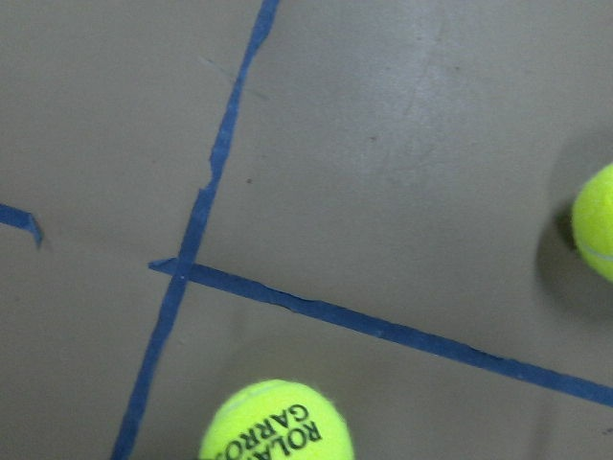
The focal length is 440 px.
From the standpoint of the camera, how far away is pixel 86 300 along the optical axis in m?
0.244

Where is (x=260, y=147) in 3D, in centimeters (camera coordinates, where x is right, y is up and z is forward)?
(-2.7, 4.7, 25.4)

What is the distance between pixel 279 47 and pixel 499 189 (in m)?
0.151

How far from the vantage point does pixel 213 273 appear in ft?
0.806

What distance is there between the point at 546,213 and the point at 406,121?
0.094 m

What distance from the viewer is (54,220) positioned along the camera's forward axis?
0.818 feet

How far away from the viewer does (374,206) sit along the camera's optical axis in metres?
0.250

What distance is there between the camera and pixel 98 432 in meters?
0.236

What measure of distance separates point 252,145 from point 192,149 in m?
0.035

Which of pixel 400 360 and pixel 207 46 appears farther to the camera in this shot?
pixel 207 46

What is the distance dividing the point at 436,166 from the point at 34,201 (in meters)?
0.229

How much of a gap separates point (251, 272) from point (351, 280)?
2.18 inches

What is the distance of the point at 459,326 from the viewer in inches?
9.55

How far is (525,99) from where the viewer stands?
0.844ft

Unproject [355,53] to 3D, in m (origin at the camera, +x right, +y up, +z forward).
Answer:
(0.028, 0.103, 0.260)

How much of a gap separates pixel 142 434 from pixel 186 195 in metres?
0.131

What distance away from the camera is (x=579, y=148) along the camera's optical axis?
254mm

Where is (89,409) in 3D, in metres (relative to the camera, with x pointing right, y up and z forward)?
(-0.117, -0.097, 0.238)

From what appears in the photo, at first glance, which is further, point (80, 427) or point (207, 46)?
point (207, 46)

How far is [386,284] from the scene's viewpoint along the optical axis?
0.804 ft
